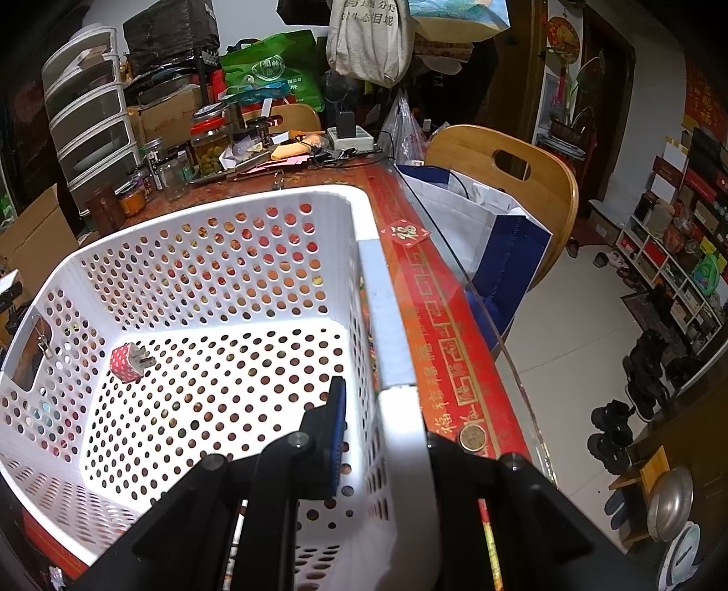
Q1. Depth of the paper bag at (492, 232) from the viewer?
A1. 42.5 centimeters

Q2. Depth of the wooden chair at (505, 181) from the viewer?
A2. 48.7 centimeters

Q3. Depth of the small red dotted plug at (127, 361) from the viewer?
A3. 18.4 centimeters

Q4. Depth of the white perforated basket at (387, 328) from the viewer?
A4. 8.8 centimeters

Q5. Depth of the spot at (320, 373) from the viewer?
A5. 20.7 centimeters

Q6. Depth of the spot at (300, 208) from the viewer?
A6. 17.3 centimeters

